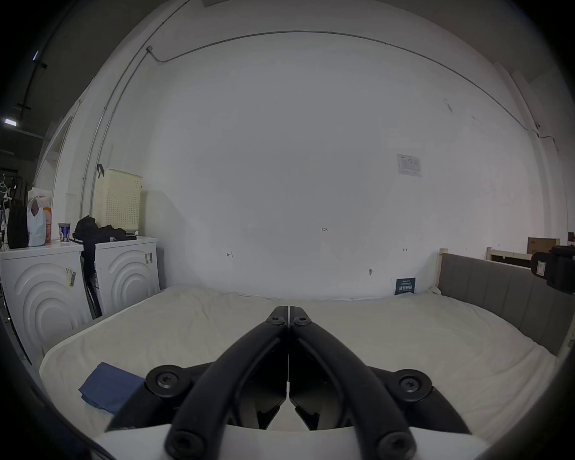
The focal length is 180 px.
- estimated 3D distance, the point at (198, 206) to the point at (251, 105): 889 millimetres
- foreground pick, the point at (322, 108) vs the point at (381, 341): the point at (381, 341)
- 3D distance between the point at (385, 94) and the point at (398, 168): 727 millimetres
